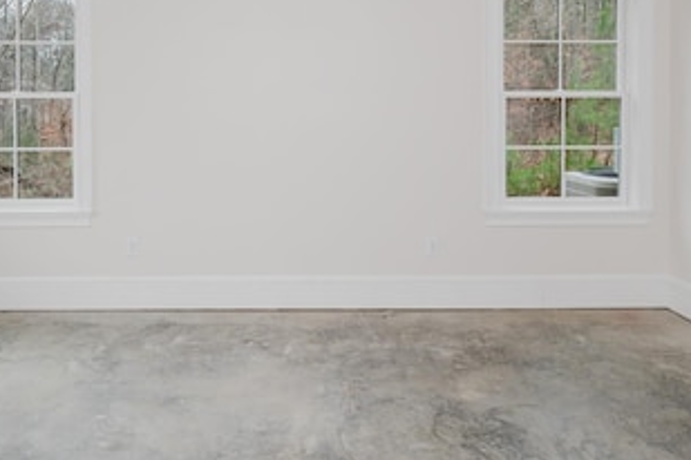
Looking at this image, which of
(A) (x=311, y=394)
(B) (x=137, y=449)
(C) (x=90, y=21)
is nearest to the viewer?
(B) (x=137, y=449)

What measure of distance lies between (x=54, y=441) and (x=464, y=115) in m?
2.88

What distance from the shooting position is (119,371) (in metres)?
3.23

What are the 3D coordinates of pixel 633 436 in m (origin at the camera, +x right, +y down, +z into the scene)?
(1.16, 0.81, 2.62)

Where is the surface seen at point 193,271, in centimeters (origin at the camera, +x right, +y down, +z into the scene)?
(-101, 25, 414)

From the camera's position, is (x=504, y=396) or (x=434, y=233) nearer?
(x=504, y=396)

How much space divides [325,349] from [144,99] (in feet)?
6.51

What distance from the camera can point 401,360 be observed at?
336 centimetres

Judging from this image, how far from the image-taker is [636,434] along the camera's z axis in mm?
2639

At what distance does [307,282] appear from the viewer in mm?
4145

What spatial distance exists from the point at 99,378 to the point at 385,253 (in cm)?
187

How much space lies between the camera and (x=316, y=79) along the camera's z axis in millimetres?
3923

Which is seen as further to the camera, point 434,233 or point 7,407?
point 434,233

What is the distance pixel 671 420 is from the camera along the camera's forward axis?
9.00 feet

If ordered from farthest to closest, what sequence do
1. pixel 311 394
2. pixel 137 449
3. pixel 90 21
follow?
pixel 90 21 → pixel 311 394 → pixel 137 449

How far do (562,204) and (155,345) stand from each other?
8.93ft

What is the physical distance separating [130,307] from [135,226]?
0.53 meters

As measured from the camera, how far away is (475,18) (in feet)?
12.7

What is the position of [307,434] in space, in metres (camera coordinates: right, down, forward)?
(-0.16, 0.81, 2.64)

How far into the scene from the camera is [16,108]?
3.99m

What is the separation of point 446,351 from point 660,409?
1.06 m

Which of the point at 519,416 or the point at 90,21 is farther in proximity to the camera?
the point at 90,21

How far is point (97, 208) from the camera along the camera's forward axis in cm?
404
